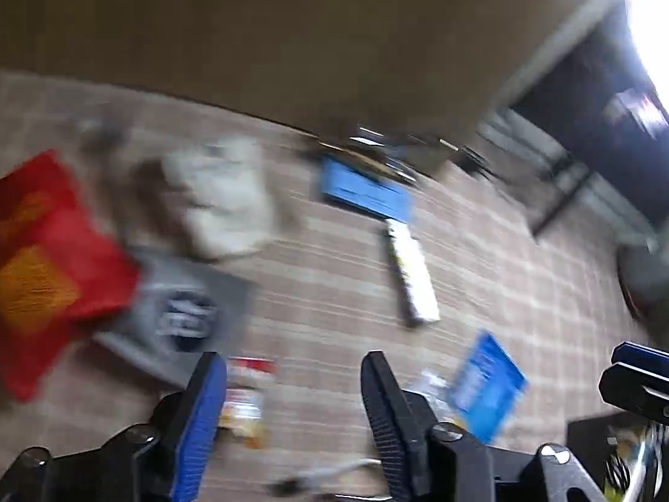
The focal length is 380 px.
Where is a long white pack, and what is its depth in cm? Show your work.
Position in the image: (413, 276)
Edges: (395, 220), (430, 323)
Size in the image = sqrt((430 - 395)**2 + (323 - 220)**2) = 109 px
Real size ~ 8.5 cm
Distance = focal length * real size / size in the image = 380 * 8.5 / 109 = 29.6 cm
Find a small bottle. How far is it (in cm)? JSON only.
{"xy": [245, 402], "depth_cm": 20.2}
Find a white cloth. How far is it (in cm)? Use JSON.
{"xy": [221, 197], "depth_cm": 23.8}
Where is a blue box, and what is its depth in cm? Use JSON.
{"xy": [364, 194], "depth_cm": 28.4}
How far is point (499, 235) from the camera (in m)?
0.338
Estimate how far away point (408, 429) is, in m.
0.081
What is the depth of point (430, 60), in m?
0.228
